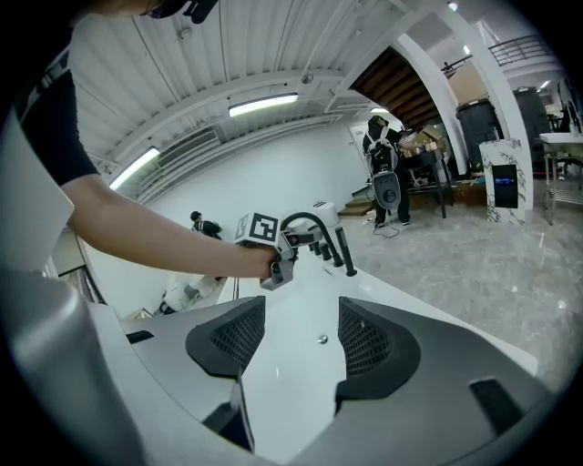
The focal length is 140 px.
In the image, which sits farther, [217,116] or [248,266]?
[217,116]

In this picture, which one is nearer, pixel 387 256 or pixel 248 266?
pixel 248 266

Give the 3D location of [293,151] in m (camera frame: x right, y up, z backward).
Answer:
(-0.123, 2.065, -3.149)

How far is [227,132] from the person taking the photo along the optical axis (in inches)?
93.97

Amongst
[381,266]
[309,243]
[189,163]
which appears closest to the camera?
[309,243]

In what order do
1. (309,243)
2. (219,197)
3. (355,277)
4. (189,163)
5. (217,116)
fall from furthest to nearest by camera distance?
(219,197), (189,163), (217,116), (355,277), (309,243)

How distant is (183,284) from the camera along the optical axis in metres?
2.462

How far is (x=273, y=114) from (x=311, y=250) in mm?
3249

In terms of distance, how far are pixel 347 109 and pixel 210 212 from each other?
4245mm

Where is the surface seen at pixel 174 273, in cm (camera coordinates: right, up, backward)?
(-285.6, -91.2, -247.2)

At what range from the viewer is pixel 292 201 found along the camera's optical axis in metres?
3.315

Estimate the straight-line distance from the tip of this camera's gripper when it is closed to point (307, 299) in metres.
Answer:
1.088

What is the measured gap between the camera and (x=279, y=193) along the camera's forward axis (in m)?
3.198

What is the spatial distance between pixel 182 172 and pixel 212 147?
0.803 m

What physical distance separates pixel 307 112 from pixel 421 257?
3.835 metres

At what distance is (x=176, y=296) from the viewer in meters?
2.203

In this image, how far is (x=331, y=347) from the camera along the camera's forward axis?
25.32 inches

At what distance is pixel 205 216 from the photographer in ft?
9.100

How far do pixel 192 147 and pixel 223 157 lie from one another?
29.31 inches

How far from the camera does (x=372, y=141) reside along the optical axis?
144.6 centimetres

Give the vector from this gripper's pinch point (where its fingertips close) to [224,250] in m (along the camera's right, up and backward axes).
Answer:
(-0.119, 0.024, -0.110)

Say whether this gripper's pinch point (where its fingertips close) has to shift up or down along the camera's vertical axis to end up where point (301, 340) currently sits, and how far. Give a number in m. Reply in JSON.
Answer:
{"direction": "down", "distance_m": 0.638}

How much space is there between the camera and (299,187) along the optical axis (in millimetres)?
3319

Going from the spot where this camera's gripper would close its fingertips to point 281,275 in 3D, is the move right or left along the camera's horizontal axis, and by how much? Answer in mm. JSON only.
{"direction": "left", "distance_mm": 29}

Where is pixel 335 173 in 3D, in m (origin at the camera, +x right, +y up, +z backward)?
(1.013, 1.662, -3.535)

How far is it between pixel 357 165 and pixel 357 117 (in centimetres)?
175.1

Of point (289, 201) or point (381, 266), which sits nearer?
point (381, 266)
